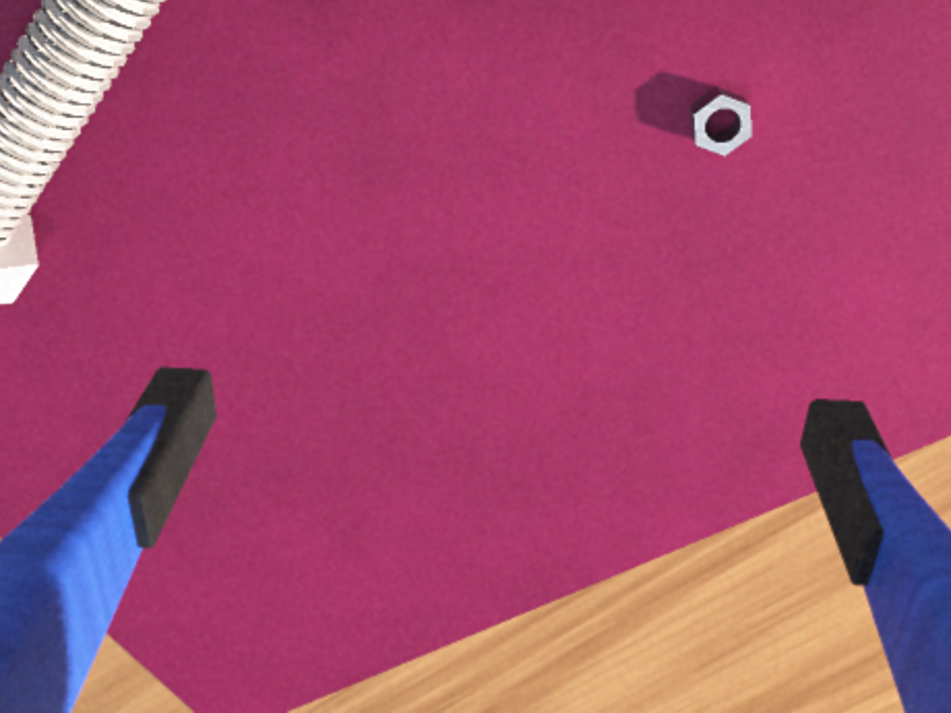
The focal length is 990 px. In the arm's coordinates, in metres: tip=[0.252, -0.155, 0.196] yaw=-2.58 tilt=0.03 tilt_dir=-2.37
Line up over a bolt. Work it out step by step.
Bolt: pixel (15, 145)
Going straight down, the gripper lands at: (506, 151)
Offset right in the picture ≈ -0.107 m
Offset up in the picture ≈ 0.006 m
Picture right, in the arm's axes = (cos(yaw), sin(yaw)) = (cos(-2.58), sin(-2.58)) = (-0.846, -0.533)
Picture up, in the arm's axes = (-sin(yaw), cos(yaw)) = (0.533, -0.846)
Move = offset right * picture right + offset up * picture up = -0.107 * (-0.846, -0.533) + 0.006 * (0.533, -0.846) = (0.094, 0.052) m
Goal = tip + move = (0.252, -0.155) + (0.094, 0.052) = (0.346, -0.103) m
Distance to move = sqrt(0.094^2 + 0.052^2) = 0.107 m
Lined up to begin with (within 0.02 m)? 0.107 >= 0.02, so no
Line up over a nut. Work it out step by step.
Nut: pixel (732, 133)
Going straight down, the gripper lands at: (506, 151)
Offset right in the picture ≈ 0.053 m
Offset up in the picture ≈ 0.008 m
Picture right, in the arm's axes = (cos(yaw), sin(yaw)) = (cos(-2.58), sin(-2.58)) = (-0.846, -0.533)
Picture up, in the arm's axes = (-sin(yaw), cos(yaw)) = (0.533, -0.846)
Move = offset right * picture right + offset up * picture up = 0.053 * (-0.846, -0.533) + 0.008 * (0.533, -0.846) = (-0.041, -0.035) m
Goal = tip + move = (0.252, -0.155) + (-0.041, -0.035) = (0.211, -0.190) m
Distance to move = sqrt((-0.041)^2 + (-0.035)^2) = 0.054 m
Lined up to begin with (within 0.02 m)? 0.054 >= 0.02, so no
